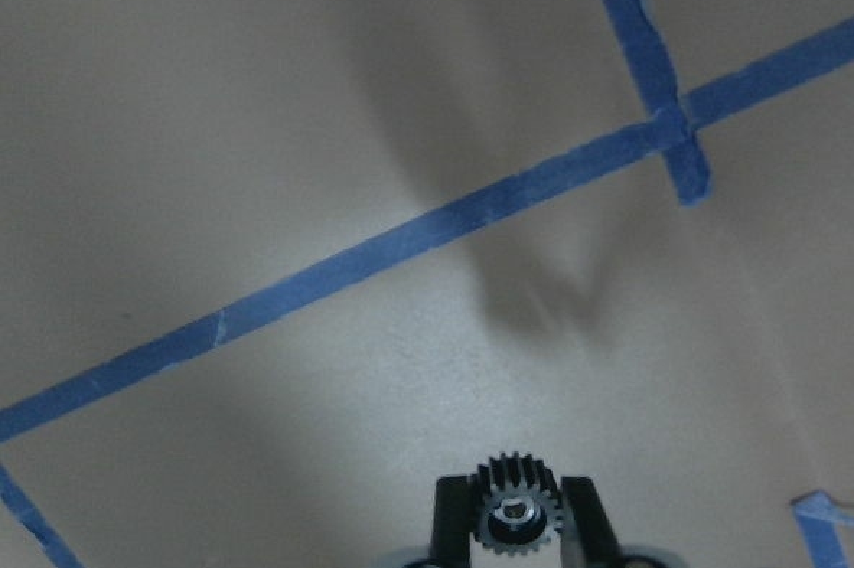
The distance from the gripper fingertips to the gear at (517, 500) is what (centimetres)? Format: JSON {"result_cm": 0.5}
